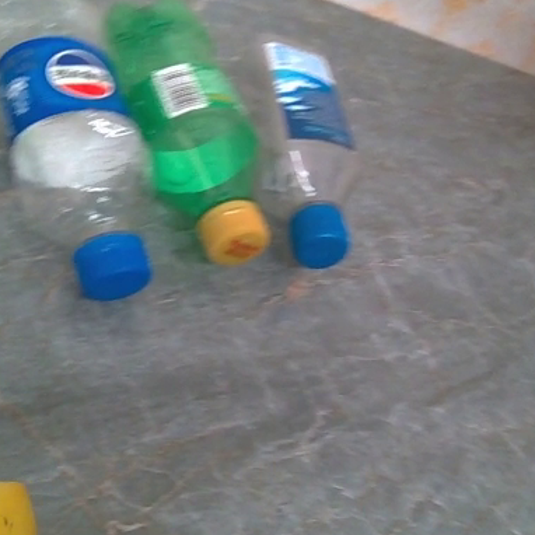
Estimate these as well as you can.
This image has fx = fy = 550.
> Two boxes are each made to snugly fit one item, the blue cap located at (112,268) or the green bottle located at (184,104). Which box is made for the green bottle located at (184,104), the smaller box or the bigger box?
the bigger box
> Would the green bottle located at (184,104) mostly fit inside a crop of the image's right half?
no
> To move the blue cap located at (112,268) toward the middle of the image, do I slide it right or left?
right
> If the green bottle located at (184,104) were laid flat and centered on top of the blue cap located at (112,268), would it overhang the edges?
yes
